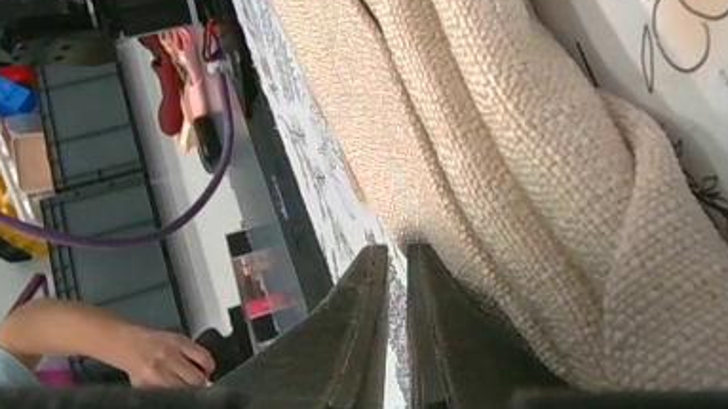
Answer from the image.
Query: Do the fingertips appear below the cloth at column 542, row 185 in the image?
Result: Yes.
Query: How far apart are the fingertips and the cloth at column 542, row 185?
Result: About 6.5 centimetres straight-line.
